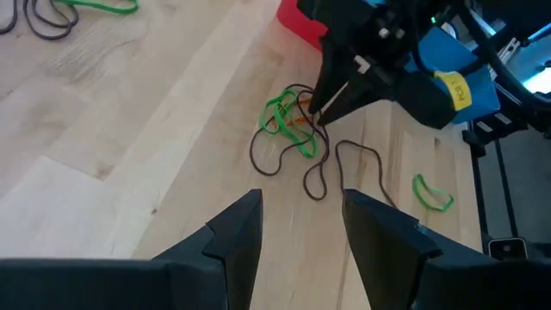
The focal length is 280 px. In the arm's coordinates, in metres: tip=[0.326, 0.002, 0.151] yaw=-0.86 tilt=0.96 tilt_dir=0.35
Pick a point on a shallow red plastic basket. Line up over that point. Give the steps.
Shallow red plastic basket: pixel (311, 29)
Going straight down, the gripper lands at: (205, 265)
Gap right in the picture ≈ 0.100 m
Gap up in the picture ≈ 0.319 m
Picture right, in the arm's axes = (cos(yaw), sin(yaw)) = (cos(-0.86), sin(-0.86)) = (0.652, -0.758)
Picture up, in the arm's axes = (-sin(yaw), cos(yaw)) = (0.758, 0.652)
Move = gap right × picture right + gap up × picture up = 0.100 × (0.652, -0.758) + 0.319 × (0.758, 0.652) = (0.307, 0.132) m
New position = tip + move = (0.326, 0.002) + (0.307, 0.132) = (0.633, 0.134) m
Length of the move = √(0.307² + 0.132²) = 0.334 m
Lined up before moving (within 0.02 m)? 0.334 ≥ 0.02, so no
